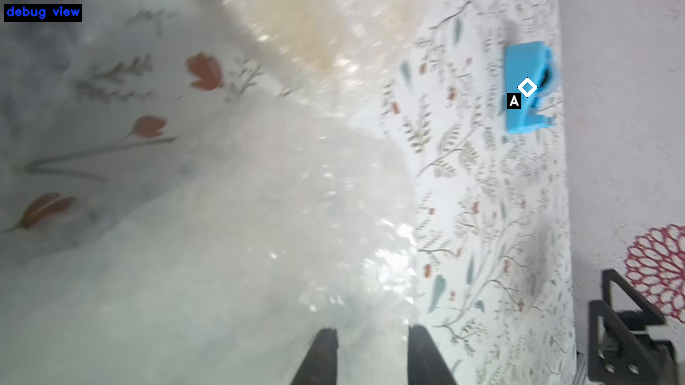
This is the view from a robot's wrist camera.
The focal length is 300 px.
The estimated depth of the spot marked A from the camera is 34 cm.
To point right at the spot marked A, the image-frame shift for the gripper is up.
